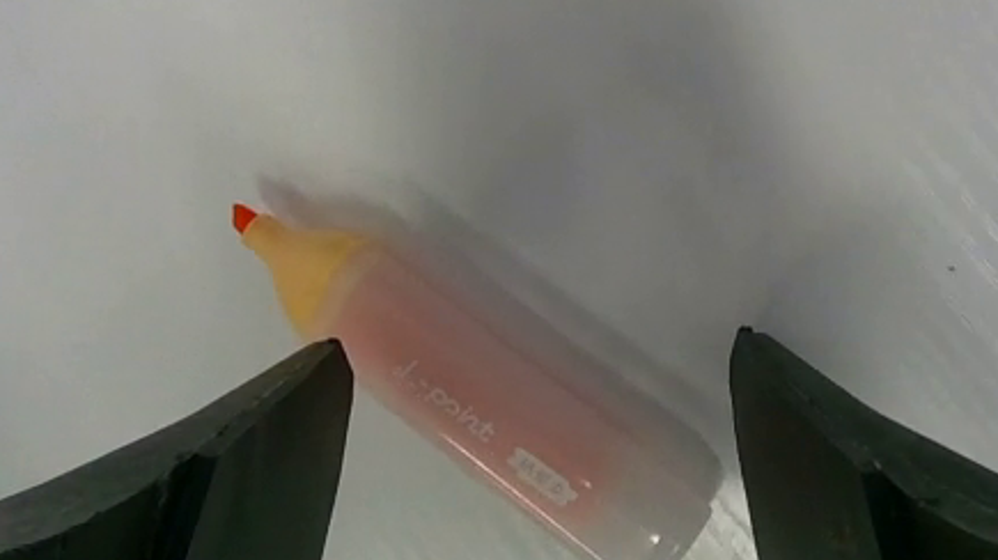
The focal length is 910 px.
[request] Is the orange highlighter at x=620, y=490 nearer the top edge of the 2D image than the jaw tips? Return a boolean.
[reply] false
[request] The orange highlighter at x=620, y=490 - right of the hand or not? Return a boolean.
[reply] true
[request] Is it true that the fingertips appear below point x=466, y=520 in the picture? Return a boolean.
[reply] false
